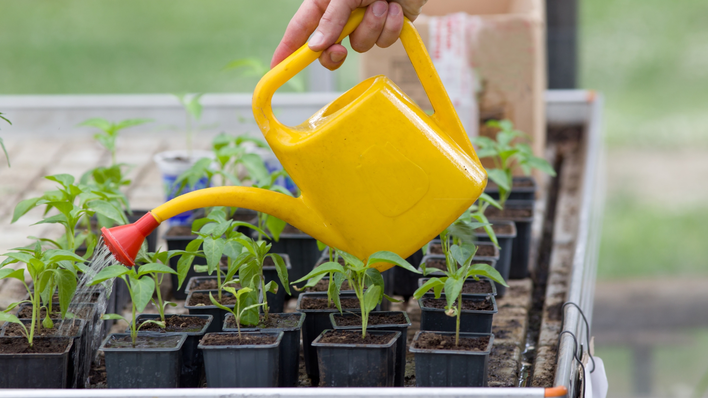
longest extent of the black plastic pot @ column 316, row 329 - 8 centimeters
the watering can spout tip-to-tip length - 17 centimeters
the yellow watering can end-to-end length - 30 centimeters
measured depth of the black plastic pot @ column 316, row 329 - 93 centimeters
the watering can handle measured width - 15 centimeters
